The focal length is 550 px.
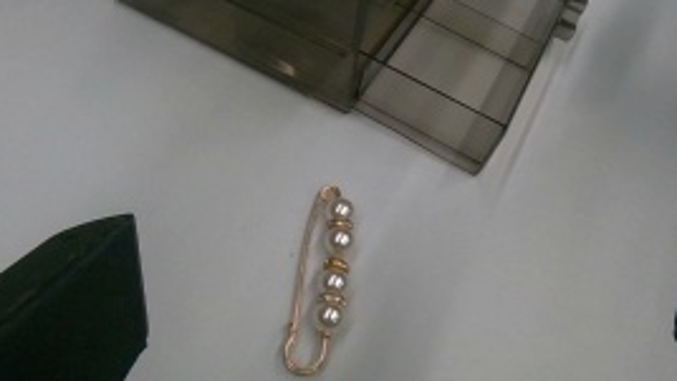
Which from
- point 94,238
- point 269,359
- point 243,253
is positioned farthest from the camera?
point 243,253

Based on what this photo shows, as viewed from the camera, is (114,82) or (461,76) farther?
(461,76)

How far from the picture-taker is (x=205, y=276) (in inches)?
8.15

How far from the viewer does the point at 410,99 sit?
0.238 metres

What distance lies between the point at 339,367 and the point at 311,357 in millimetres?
11

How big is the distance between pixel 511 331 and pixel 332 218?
8.3cm

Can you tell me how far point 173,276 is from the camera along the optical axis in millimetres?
206

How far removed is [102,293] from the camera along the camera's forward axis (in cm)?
7.8

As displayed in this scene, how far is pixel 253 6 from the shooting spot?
9.13 inches

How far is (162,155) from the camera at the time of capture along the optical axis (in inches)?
9.18

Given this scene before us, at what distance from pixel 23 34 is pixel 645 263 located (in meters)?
0.299

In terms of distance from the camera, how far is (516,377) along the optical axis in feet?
0.653

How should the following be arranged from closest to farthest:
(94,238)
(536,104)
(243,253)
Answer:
(94,238) → (243,253) → (536,104)

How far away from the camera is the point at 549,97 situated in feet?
0.908

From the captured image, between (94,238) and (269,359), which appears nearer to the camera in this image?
(94,238)

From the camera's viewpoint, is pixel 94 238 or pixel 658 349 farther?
pixel 658 349

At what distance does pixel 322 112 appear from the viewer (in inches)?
10.04

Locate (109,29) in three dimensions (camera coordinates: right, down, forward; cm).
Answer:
(-10.9, -7.7, 26.8)

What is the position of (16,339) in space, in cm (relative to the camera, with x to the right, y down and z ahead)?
(-3.6, 1.7, 6.3)

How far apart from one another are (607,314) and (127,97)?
8.82 inches

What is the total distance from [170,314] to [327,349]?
5.7cm

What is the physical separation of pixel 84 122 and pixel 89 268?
0.183 m

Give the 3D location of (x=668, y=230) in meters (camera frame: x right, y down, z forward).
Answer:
(0.149, 0.018, 0.241)
